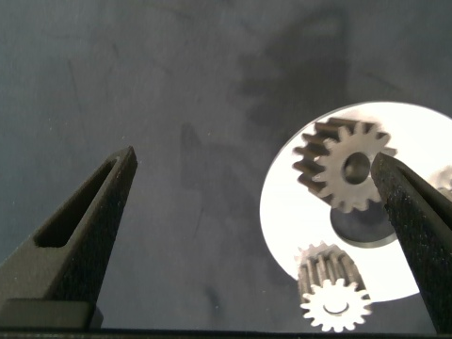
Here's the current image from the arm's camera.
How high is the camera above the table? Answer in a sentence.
The camera is at 7.4 in.
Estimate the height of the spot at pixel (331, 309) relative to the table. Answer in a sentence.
Its height is 1.5 in.
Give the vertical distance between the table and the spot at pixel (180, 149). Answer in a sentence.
Its height is 0.0 in.
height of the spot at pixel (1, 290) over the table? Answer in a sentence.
Its height is 5.6 in.
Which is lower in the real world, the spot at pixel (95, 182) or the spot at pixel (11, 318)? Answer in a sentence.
It's the spot at pixel (95, 182).
